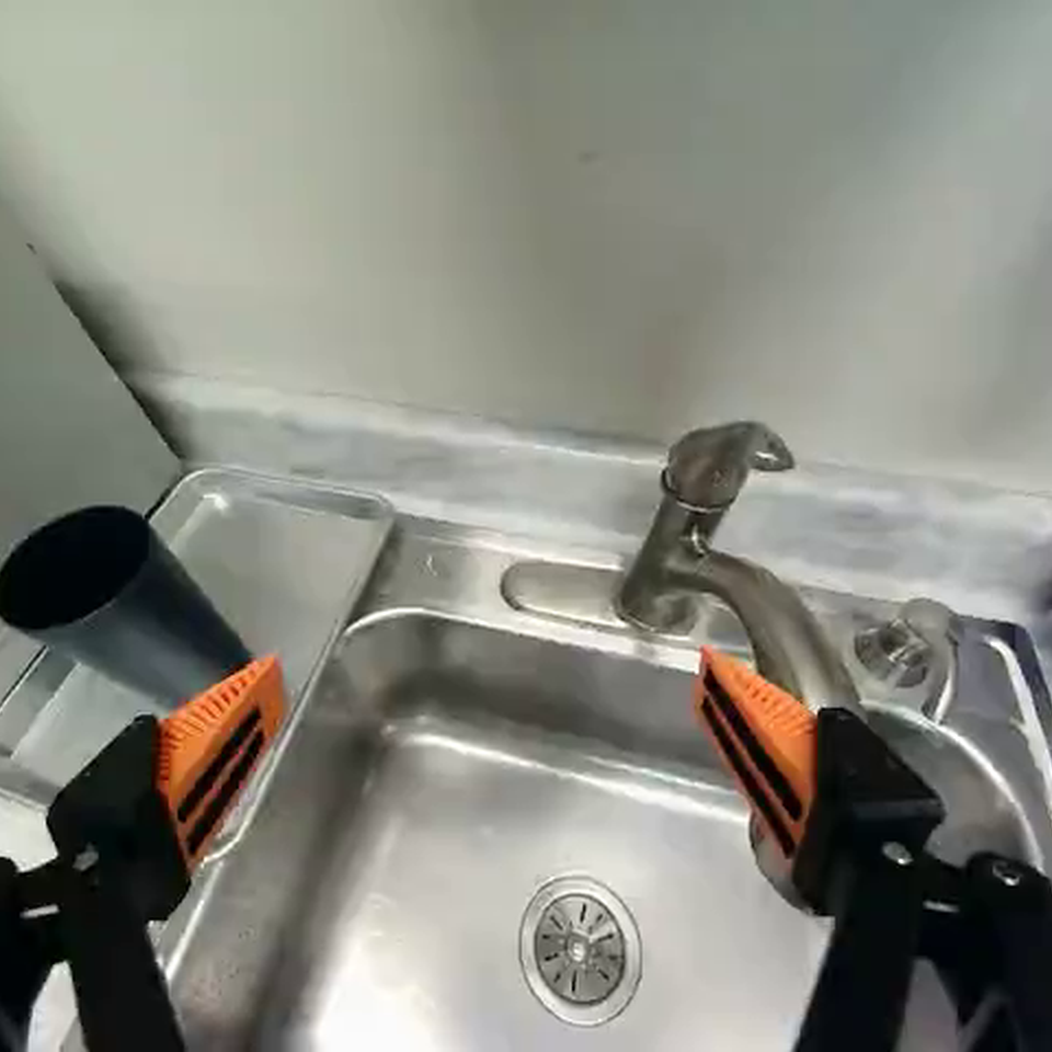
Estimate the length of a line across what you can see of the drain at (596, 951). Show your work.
Real size: about 11.1 cm
Edge pixels: (520, 951), (638, 951)
Size in the image = 638 - 520 = 118 px
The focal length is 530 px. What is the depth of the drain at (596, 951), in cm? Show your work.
Depth = focal length * real size / size in the image = 530 * 11.1 / 118 = 49.9 cm
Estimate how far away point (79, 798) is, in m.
0.108
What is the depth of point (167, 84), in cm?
32.0
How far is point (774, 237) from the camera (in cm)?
31.0
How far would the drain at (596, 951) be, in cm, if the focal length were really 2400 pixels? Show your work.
Depth = focal length * real size / size in the image = 2400 * 11.1 / 118 = 225.8 cm
